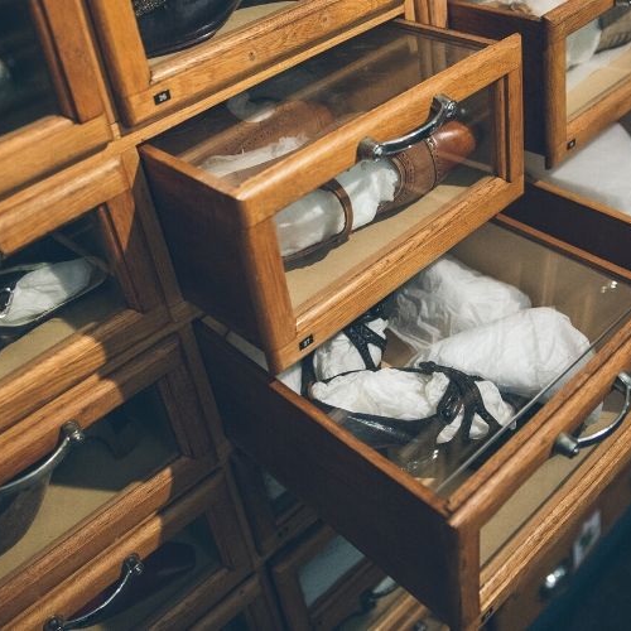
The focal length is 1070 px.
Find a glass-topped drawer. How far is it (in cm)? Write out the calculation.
Location: (337, 182)
Opposite edges: (182, 277), (515, 72)
Size in the image = sqrt((515 - 182)^2 + (277 - 72)^2) = 391 px
Physical size ≈ 37.1 cm
Distance = focal length * physical size / size in the image = 1070 * 37.1 / 391 = 101.5 cm
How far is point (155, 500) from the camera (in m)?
1.115
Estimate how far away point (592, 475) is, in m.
1.128
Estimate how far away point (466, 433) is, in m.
1.054
